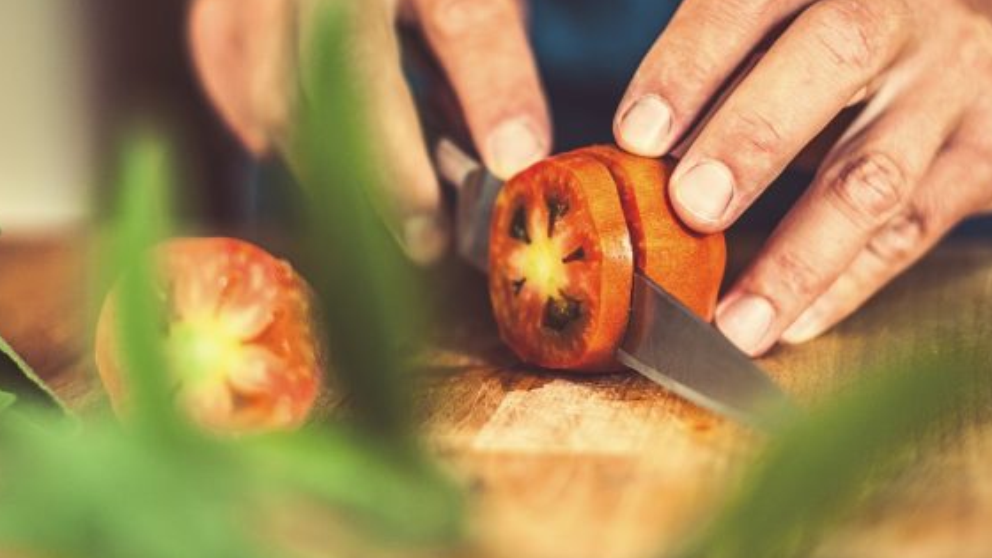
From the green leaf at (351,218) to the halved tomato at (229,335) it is 9.1 in.
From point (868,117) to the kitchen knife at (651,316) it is 5.1 in.
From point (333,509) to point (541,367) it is 10.6 in.
